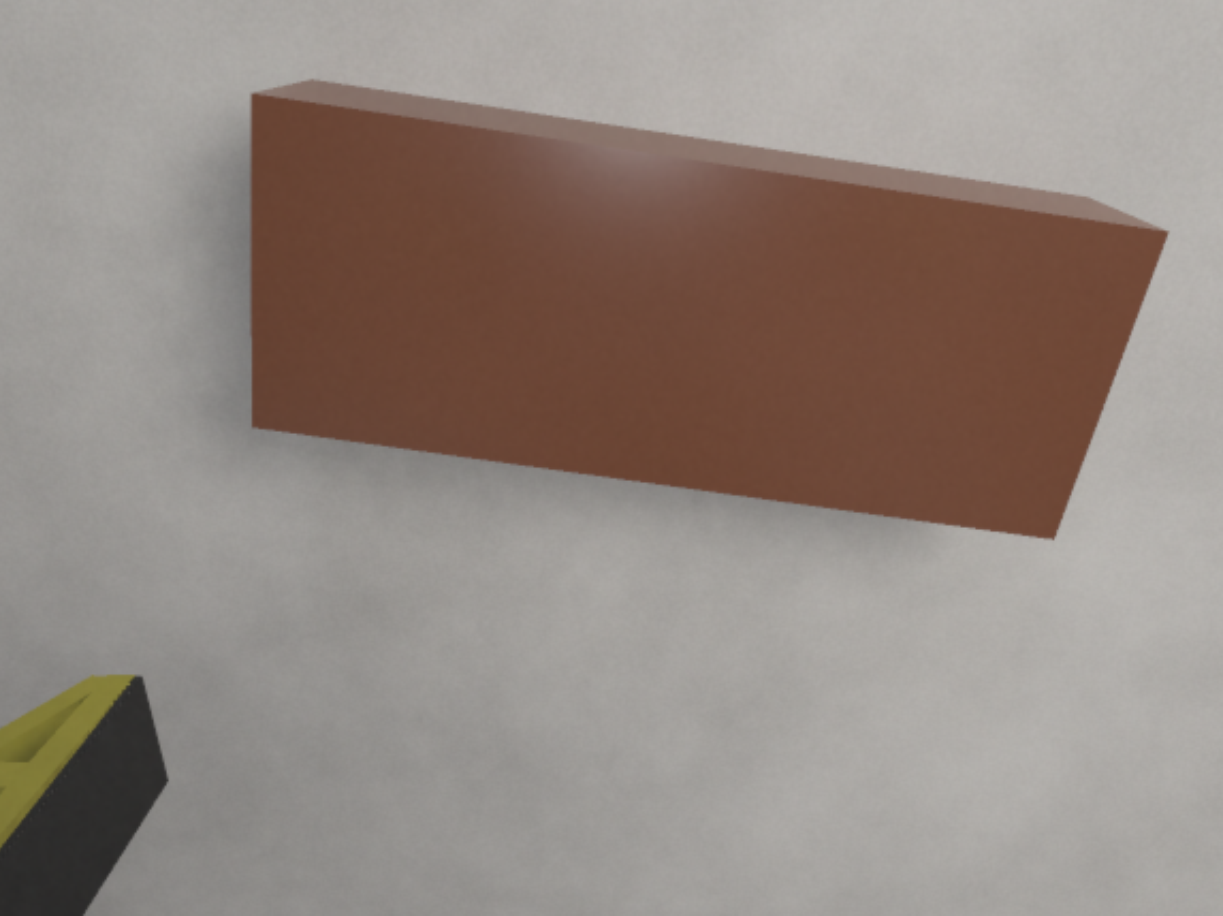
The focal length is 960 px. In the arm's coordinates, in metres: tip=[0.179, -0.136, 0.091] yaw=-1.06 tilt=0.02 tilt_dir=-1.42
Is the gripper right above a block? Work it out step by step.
Block: pixel (681, 308)
Spot straight below the gripper: (709, 376)
Offset right in the image ≈ -0.004 m
Offset up in the image ≈ 0.011 m
Image right, in the arm's axes = (cos(yaw), sin(yaw)) = (cos(-1.06), sin(-1.06)) = (0.489, -0.872)
Image up, in the arm's axes = (-sin(yaw), cos(yaw)) = (0.872, 0.489)
Move = offset right × image right + offset up × image up = -0.004 × (0.489, -0.872) + 0.011 × (0.872, 0.489) = (0.008, 0.009) m
Goal = tip + move = (0.179, -0.136) + (0.008, 0.009) = (0.187, -0.127) m
Distance to move = √(0.008² + 0.009²) = 0.012 m
Lined up (within 0.02 m)? 0.012 < 0.02, so yes
